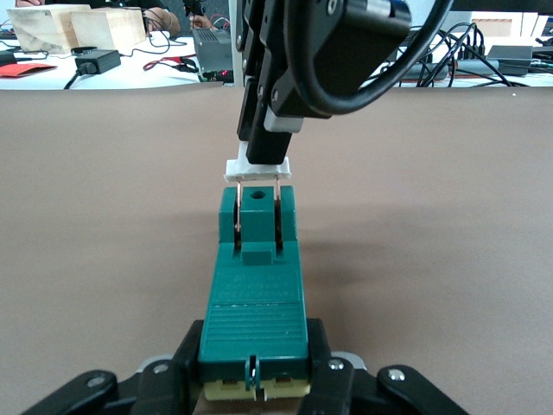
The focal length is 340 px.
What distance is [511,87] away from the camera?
561mm

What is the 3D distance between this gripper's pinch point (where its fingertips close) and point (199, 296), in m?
0.043

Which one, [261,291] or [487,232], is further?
[487,232]

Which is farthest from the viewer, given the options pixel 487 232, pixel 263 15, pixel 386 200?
pixel 386 200

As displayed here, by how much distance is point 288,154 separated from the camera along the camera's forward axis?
1.108 feet

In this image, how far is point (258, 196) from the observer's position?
0.615 ft

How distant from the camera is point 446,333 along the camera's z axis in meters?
0.165

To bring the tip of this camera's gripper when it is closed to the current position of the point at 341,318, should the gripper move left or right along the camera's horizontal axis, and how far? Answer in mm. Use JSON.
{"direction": "right", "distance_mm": 43}

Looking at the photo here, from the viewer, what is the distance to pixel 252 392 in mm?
127

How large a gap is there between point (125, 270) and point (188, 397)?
10.5cm

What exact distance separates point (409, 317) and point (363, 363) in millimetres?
43

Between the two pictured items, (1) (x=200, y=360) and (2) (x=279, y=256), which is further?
(2) (x=279, y=256)

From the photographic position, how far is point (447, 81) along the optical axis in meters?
0.617

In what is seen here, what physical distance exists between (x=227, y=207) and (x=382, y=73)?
9.5 cm

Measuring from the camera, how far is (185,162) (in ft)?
1.055

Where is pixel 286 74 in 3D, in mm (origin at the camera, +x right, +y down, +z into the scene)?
(3, -56, 136)

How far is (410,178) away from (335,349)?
0.190 m

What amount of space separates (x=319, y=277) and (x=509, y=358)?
0.323 ft

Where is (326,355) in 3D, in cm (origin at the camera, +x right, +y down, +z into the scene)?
(1.8, 5.4, 12.5)

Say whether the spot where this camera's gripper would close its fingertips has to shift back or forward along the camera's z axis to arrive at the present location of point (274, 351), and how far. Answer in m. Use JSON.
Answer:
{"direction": "back", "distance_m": 0.042}

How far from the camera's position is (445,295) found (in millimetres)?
185

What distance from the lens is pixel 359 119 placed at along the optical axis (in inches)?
16.68

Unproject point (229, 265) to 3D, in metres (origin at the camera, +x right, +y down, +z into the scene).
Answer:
(-0.024, 0.026, 0.159)

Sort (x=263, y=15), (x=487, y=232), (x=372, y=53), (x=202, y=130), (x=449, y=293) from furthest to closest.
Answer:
(x=202, y=130)
(x=487, y=232)
(x=449, y=293)
(x=263, y=15)
(x=372, y=53)

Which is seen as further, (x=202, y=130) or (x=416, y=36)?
(x=202, y=130)

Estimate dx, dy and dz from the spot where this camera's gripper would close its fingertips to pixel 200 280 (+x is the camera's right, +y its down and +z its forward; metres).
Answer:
(-0.035, -0.022, 0.031)

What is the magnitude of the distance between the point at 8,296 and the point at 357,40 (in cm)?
21.7
